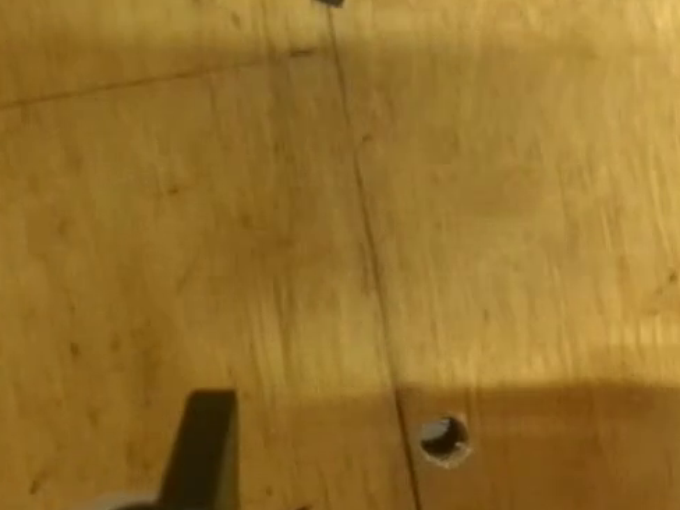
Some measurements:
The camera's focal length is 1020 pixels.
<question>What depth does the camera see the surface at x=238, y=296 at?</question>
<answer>It's about 192mm away.</answer>
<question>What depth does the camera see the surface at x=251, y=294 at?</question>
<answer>It's about 192mm away.</answer>
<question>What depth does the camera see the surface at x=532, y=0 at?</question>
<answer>It's about 195mm away.</answer>
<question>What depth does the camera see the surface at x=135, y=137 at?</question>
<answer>It's about 189mm away.</answer>
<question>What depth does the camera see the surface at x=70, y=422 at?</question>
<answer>It's about 191mm away.</answer>
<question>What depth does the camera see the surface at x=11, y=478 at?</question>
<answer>It's about 191mm away.</answer>
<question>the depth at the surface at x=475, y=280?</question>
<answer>I'd say 197mm.</answer>
